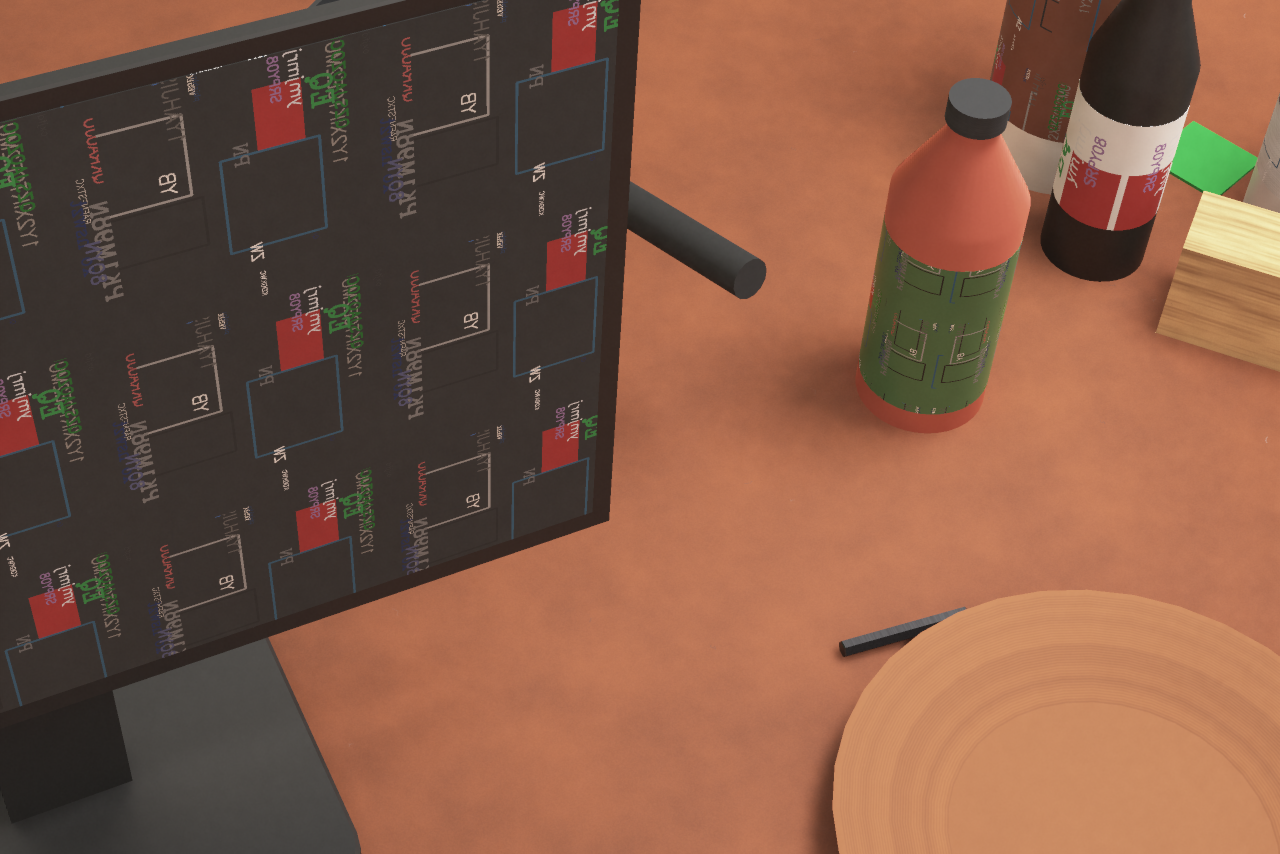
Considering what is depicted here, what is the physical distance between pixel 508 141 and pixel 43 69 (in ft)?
2.059

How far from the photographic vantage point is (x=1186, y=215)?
51.10 inches

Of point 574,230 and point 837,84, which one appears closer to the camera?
point 574,230

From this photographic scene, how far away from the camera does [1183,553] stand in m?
1.126

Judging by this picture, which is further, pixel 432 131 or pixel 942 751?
pixel 942 751

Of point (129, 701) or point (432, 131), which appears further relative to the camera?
point (129, 701)

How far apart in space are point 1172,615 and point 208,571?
1.542 ft

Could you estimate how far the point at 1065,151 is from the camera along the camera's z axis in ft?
4.002

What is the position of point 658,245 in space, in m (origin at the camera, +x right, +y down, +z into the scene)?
(0.009, -0.091, 1.111)

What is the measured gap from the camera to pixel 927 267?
108.6cm

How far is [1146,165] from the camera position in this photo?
1193 millimetres

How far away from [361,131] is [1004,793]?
456 millimetres

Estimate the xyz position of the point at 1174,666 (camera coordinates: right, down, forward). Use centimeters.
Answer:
(25.8, 11.5, 106.3)

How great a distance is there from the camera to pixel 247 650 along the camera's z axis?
1.045m

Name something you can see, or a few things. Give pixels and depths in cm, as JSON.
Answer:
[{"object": "bottle", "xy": [944, 268], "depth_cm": 108.3}]

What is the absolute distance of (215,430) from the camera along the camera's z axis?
2.760 feet

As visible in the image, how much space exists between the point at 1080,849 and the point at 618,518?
0.283m

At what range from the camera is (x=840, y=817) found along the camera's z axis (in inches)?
38.85
